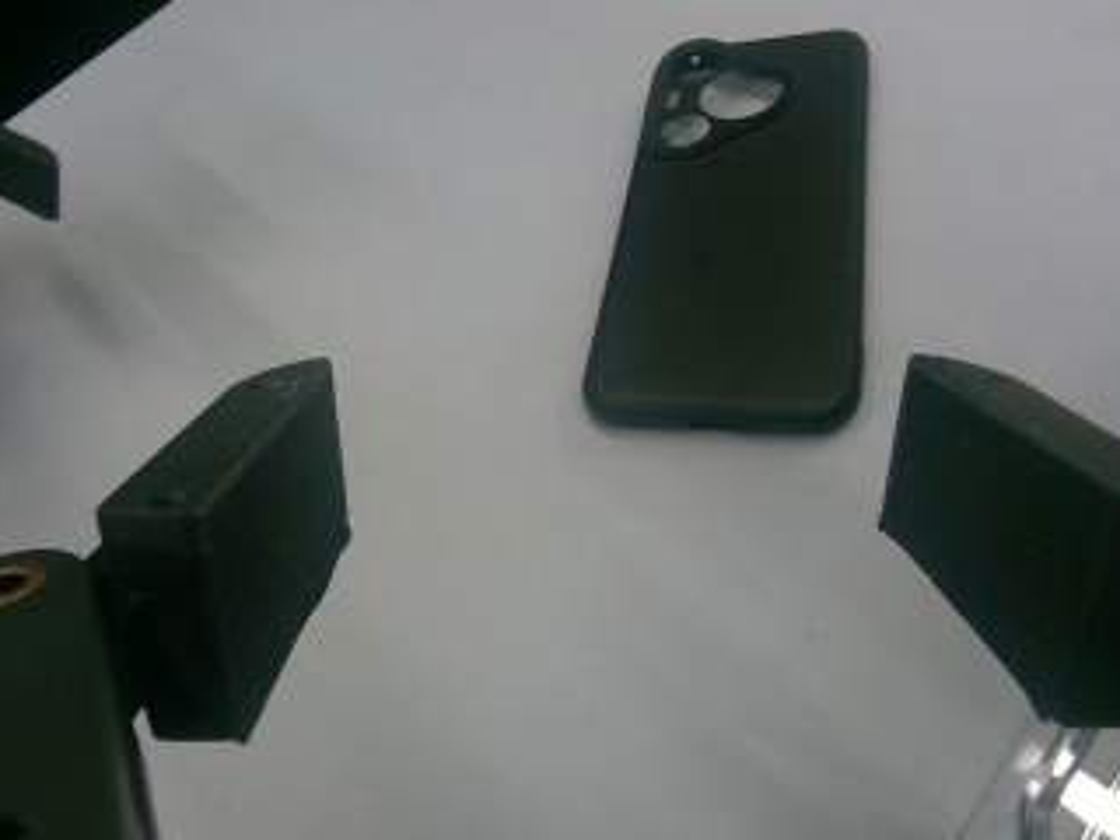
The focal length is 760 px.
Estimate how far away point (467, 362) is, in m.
0.254
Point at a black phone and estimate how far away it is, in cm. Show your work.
Pixel: (740, 225)
Edges: (620, 229), (861, 233)
Size in pixels = √((861 - 620)² + (233 - 229)²) = 241 px
Physical size ≈ 7.5 cm
Distance from the camera = focal length × physical size / size in pixels = 760 × 7.5 / 241 = 23.7 cm
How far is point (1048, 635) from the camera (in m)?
0.078
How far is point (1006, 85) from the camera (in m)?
0.251
